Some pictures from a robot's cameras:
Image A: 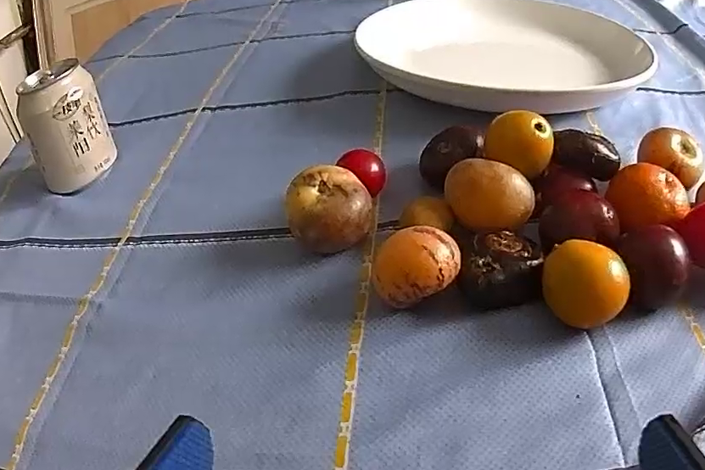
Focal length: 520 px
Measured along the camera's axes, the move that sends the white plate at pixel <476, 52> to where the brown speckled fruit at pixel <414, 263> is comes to 52 millimetres left, 201 millimetres down and 228 millimetres back.
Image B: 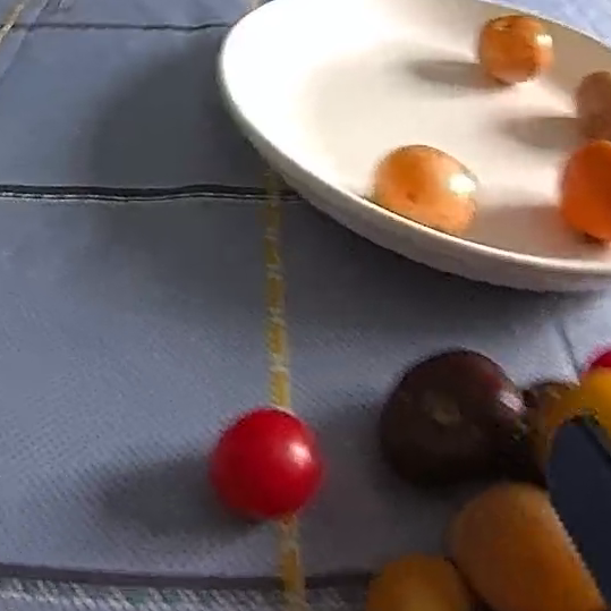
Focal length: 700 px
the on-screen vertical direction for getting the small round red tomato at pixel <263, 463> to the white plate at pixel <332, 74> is up
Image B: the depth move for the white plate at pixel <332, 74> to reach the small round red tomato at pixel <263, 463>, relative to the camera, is closer
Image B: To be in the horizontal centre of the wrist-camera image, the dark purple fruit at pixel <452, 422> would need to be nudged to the left.
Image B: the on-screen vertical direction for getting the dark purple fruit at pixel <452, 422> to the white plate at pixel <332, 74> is up
